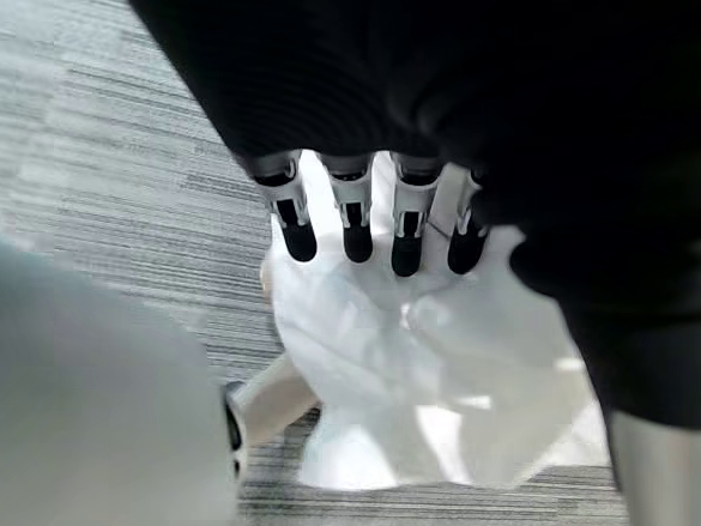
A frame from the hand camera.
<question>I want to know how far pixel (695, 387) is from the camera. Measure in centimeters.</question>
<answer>About 5.9 cm.</answer>
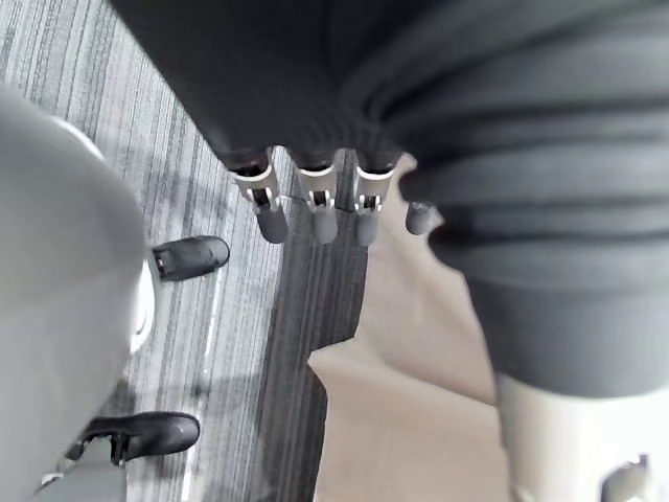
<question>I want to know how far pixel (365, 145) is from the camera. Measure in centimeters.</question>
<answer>About 8.3 cm.</answer>
